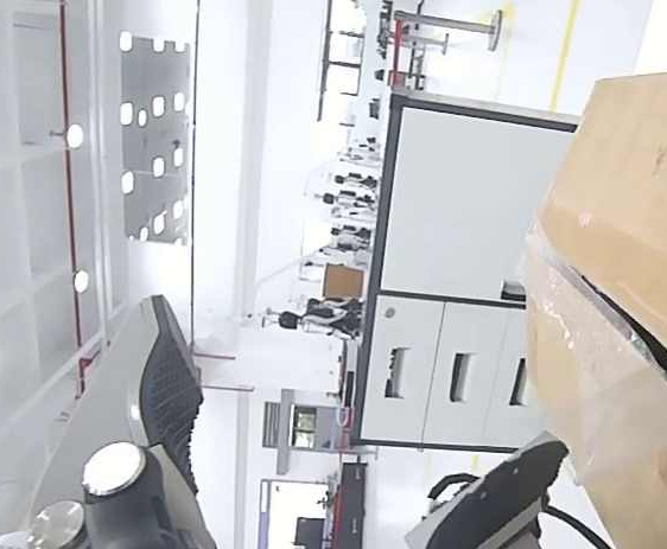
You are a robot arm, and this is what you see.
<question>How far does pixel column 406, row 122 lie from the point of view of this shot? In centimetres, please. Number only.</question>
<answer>94</answer>
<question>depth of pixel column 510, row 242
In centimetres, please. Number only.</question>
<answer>100</answer>
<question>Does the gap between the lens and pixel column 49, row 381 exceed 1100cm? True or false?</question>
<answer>false</answer>
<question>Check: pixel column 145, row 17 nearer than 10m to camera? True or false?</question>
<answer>true</answer>
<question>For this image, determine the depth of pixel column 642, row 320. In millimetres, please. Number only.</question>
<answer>254</answer>
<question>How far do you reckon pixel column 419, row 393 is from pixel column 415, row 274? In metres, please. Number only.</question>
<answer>0.23</answer>
